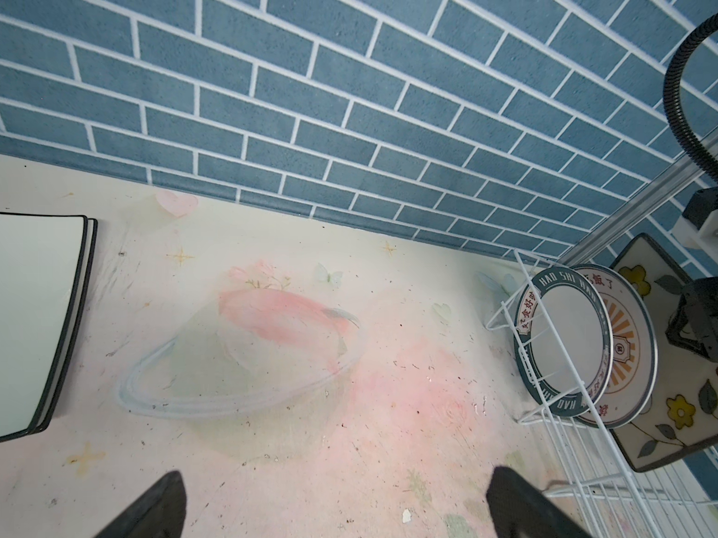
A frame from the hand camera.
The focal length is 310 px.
fingertips—the plate at [633, 376] distance? Roughly is fine. 421 mm
